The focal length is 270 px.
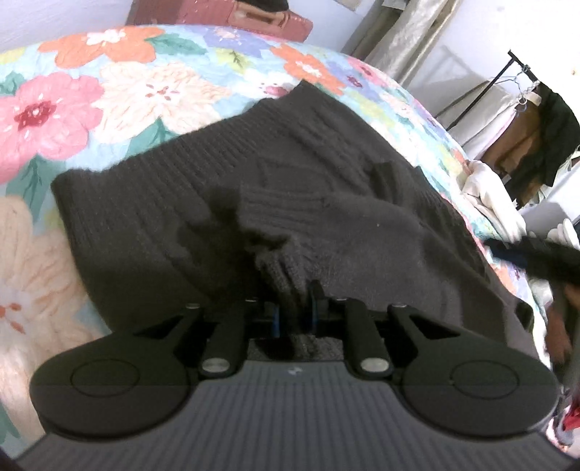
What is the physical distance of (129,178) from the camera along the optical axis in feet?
0.512

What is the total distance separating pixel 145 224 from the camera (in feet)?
0.478

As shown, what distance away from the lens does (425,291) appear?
204 millimetres

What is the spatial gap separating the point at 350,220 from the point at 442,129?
2.628ft

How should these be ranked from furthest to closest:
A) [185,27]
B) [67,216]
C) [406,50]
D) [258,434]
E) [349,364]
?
[406,50] → [185,27] → [67,216] → [349,364] → [258,434]

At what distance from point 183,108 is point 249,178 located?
0.346ft

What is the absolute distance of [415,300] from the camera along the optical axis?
195 millimetres

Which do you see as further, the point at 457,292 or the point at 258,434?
the point at 457,292

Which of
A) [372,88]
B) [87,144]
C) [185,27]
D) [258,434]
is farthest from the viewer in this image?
[372,88]

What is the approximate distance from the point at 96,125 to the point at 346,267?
0.230 metres

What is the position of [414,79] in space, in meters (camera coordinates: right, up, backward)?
(0.690, 0.849, -1.264)

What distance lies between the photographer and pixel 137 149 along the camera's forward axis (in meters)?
0.177

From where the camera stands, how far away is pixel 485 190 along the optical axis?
49.4 cm

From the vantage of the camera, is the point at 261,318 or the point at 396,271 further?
the point at 396,271

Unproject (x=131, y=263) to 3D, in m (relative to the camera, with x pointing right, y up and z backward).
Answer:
(-0.087, -0.019, -0.125)

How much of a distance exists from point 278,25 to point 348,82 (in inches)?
9.51

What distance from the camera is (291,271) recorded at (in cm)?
13.4

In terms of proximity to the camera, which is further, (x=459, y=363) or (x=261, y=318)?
(x=261, y=318)

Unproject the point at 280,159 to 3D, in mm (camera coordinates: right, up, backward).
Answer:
(-12, 61, -235)

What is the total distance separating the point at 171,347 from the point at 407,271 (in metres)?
0.188

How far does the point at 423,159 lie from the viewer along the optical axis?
467 millimetres

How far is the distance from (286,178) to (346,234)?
2.86 inches

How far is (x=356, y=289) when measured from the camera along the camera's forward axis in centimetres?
17.5
